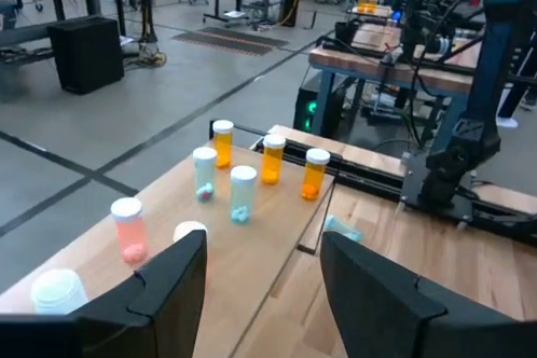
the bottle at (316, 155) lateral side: Right
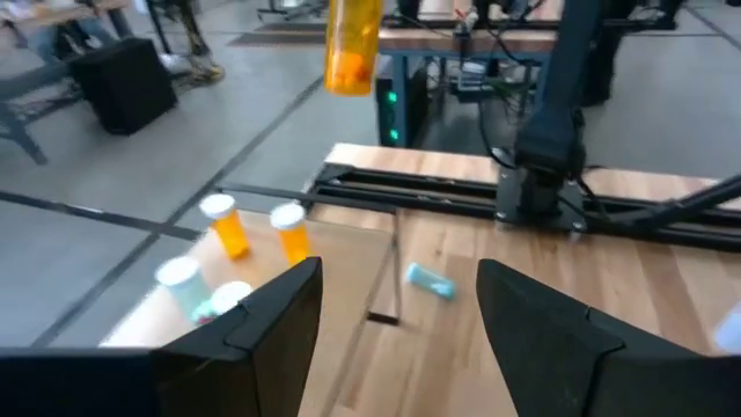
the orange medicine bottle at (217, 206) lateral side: Left
